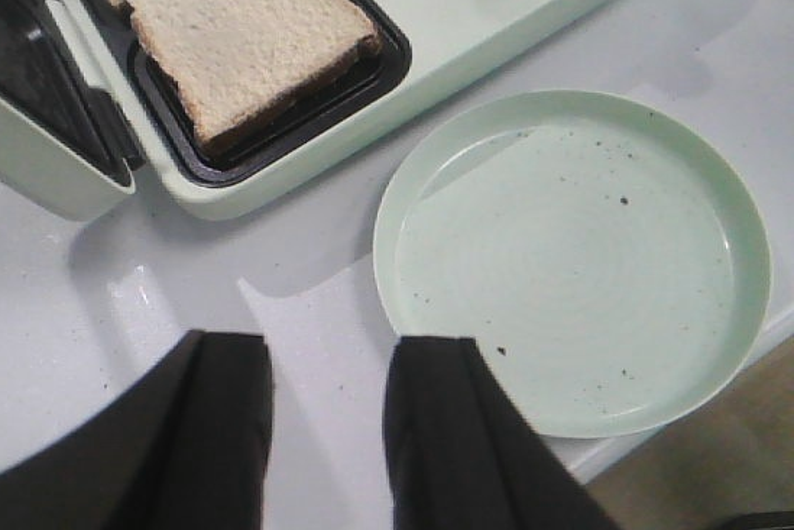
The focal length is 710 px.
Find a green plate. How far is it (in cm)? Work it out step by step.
Pixel: (567, 229)
Edge pixels: (421, 144), (737, 368)
Apparent size = √((737 − 421)² + (368 − 144)²) = 387 px
Physical size ≈ 18.3 cm
Depth = focal length × physical size ÷ apparent size = 710 × 18.3 ÷ 387 = 33.6 cm
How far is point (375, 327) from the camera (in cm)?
36.9
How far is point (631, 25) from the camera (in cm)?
42.4
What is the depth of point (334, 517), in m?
0.331
